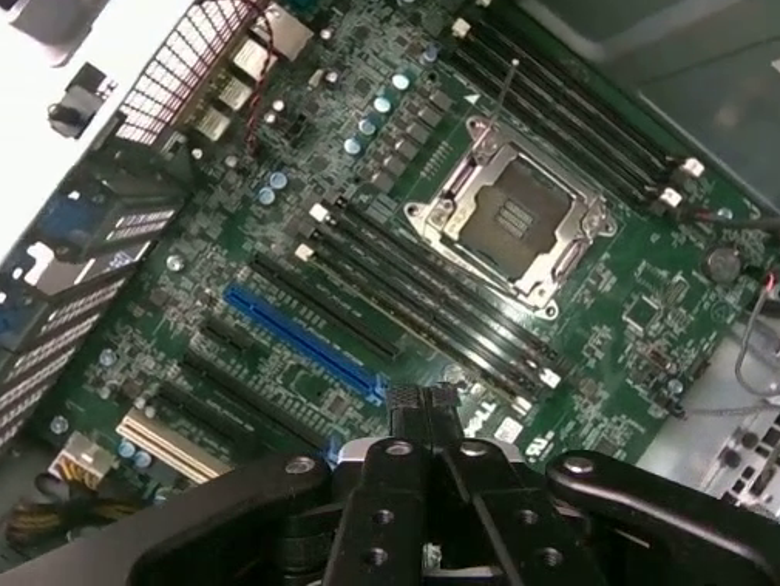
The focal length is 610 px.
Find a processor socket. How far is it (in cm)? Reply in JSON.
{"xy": [513, 218], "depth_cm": 33.1}
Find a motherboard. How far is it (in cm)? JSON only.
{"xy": [431, 200], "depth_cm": 32.6}
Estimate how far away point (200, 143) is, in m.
0.307
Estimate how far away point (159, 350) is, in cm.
31.4
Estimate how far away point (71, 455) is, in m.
0.290
